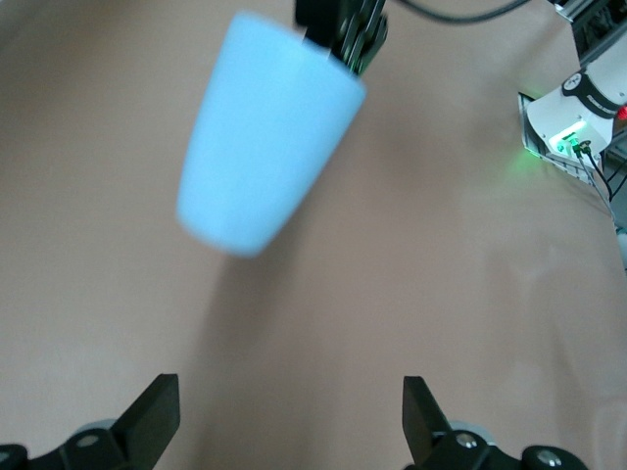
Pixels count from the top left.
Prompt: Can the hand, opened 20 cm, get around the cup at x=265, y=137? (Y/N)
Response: Y

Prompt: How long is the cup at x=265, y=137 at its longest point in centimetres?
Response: Probably 13.8 cm.

